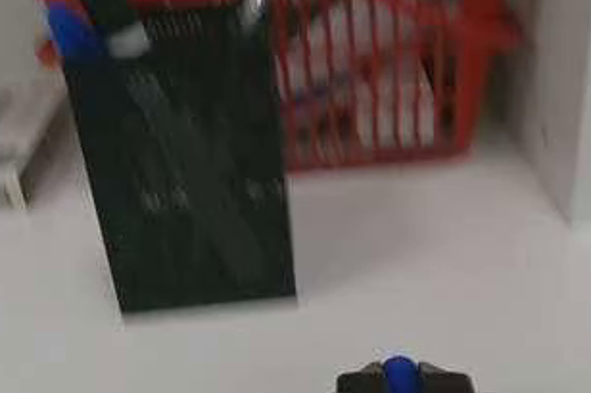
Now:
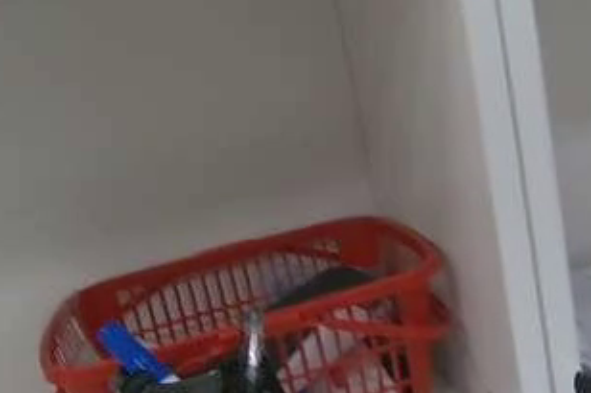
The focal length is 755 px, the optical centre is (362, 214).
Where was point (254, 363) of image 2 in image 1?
[252, 6]
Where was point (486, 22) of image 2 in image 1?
out of view
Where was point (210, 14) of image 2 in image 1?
out of view
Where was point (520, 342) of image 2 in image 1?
out of view
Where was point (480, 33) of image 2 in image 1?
out of view
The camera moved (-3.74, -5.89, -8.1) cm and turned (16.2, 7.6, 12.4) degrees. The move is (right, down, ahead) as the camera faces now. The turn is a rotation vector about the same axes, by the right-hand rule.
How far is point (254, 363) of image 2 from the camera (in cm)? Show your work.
Same point in image 1: (252, 6)
Lens distortion: small
Without the rotation = (252, 6) rotated by (-16.2, -7.6, -12.4) degrees = (133, 259)
Disparity in x = 133 - 254 = -121 px
Pixels from centre = 133 - 362 = -229 px
Depth = (focal length × move right - pixels from centre × move ahead) / disparity = (755 × (-3.74) - (-229) × (-8.1)) / (-121) = (-2823.7 - 1854.9) / (-121) = -4678.6 / (-121) = 38.7 cm
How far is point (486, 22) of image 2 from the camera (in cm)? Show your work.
Same point in image 1: out of view, so can't triangulate
Estimated depth ≈ 37.0 cm
